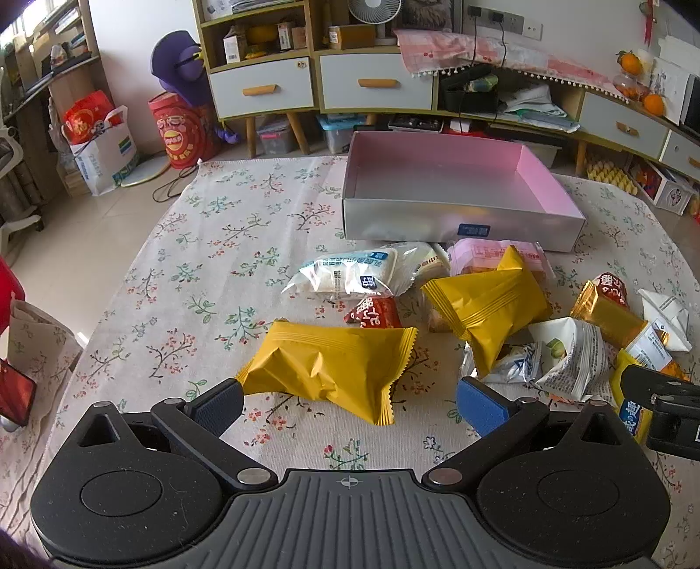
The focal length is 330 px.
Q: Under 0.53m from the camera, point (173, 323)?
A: yes
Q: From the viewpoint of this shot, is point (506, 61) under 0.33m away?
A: no
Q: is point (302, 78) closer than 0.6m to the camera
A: no
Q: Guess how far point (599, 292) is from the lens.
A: about 0.223m
